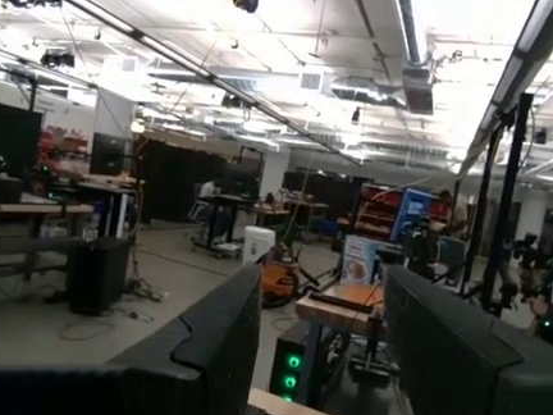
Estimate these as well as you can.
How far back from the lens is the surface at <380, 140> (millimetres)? 5665
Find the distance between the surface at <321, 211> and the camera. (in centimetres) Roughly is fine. 567
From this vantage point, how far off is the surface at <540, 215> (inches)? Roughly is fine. 197
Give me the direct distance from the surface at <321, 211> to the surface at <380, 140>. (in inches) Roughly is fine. 50
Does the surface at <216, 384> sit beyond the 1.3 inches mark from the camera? Yes.
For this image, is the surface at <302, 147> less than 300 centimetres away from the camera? No.
